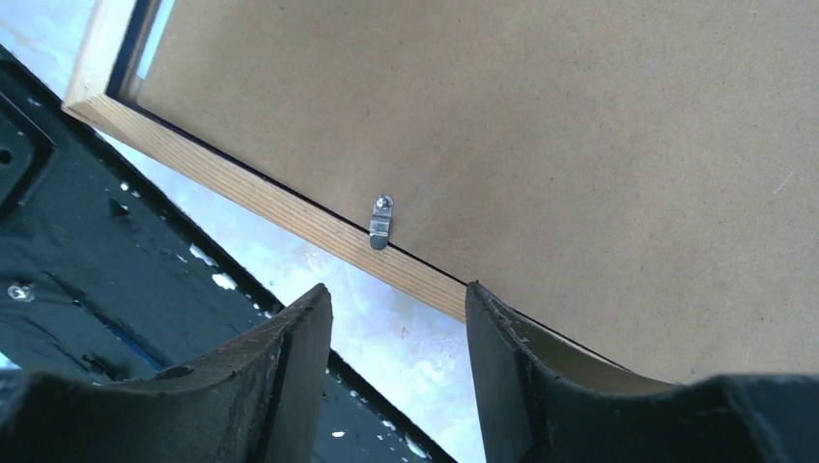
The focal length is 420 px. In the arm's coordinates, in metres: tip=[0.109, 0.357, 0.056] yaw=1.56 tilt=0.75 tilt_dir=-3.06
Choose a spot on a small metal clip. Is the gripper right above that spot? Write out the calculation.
Small metal clip: pixel (381, 222)
Where the gripper would land: (404, 275)
Error right in the picture ≈ -0.009 m
Error up in the picture ≈ 0.022 m
Picture right, in the arm's axes = (cos(yaw), sin(yaw)) = (cos(1.56), sin(1.56)) = (0.011, 1.000)
Picture up, in the arm's axes = (-sin(yaw), cos(yaw)) = (-1.000, 0.011)
Move = error right × picture right + error up × picture up = -0.009 × (0.011, 1.000) + 0.022 × (-1.000, 0.011) = (-0.022, -0.009) m
New position = tip + move = (0.109, 0.357) + (-0.022, -0.009) = (0.087, 0.348) m
Length of the move = √((-0.022)² + (-0.009)²) = 0.024 m
Lined up (within 0.02 m)? 0.024 ≥ 0.02, so no
